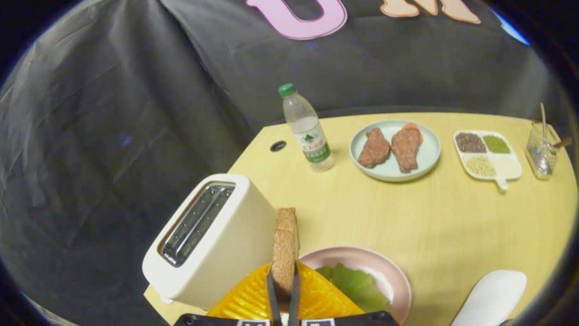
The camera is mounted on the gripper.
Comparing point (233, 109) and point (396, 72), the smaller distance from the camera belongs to point (396, 72).
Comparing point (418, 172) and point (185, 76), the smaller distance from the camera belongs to point (418, 172).
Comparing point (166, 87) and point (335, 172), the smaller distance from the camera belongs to point (335, 172).
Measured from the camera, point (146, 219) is 589 mm away.
